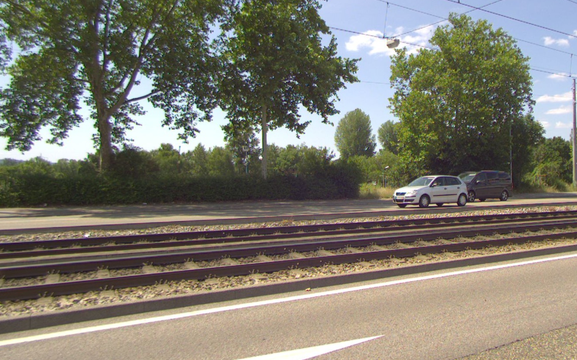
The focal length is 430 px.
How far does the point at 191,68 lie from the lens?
2431 centimetres

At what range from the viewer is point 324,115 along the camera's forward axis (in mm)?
29419

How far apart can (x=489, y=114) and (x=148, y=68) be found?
2597cm

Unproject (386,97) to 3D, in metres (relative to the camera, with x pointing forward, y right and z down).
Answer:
(38.62, 8.97, -7.32)

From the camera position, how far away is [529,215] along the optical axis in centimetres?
1417

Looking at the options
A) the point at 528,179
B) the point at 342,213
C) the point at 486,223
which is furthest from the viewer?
the point at 528,179

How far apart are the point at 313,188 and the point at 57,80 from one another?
1521 centimetres

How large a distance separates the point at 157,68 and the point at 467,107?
75.0 ft

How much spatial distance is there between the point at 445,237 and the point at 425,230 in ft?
1.61

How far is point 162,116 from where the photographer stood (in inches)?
1041

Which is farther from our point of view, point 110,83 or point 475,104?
point 475,104

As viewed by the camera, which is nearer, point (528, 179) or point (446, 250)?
point (446, 250)

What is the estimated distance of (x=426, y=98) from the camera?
41.1 metres

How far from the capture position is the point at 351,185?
1180 inches

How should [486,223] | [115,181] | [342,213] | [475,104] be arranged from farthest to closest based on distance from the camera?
[475,104] → [115,181] → [342,213] → [486,223]

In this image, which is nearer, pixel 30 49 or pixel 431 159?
pixel 30 49

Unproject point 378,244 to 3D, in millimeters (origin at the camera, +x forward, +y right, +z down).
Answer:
(9291, 1963, 1349)

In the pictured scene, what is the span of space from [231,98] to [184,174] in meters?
7.20

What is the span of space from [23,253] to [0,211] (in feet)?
36.6

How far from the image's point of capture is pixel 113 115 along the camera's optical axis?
2765 cm

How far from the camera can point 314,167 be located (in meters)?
29.6

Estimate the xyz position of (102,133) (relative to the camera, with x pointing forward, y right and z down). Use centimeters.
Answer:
(2431, -983, -243)

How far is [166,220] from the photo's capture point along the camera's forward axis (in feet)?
39.6
